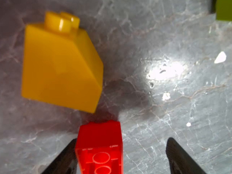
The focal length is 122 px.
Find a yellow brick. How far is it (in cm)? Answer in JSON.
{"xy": [61, 66], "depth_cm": 4.8}
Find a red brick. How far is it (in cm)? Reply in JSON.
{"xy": [100, 151], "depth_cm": 9.0}
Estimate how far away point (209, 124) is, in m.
0.122
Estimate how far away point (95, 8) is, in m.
0.069
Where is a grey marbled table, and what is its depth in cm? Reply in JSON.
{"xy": [203, 99], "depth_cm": 10.7}
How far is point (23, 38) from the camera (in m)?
0.070
